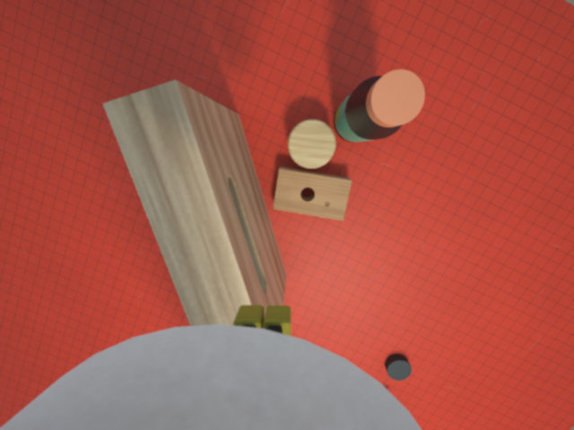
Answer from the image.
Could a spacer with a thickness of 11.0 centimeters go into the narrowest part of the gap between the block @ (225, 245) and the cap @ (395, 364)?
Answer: Yep.
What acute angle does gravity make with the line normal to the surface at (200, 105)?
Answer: Approx. 90°.
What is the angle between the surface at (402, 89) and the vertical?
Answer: Approx. 90°.
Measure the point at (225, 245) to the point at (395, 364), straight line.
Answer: Approx. 29.5 centimeters.
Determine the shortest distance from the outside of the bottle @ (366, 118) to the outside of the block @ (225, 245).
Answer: Approx. 9.3 centimeters.
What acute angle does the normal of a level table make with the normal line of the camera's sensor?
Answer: Approx. 14°.
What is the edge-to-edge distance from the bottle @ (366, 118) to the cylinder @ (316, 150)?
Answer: Approx. 0.7 centimeters.
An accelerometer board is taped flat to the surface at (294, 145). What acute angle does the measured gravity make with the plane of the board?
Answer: Approx. 89°.
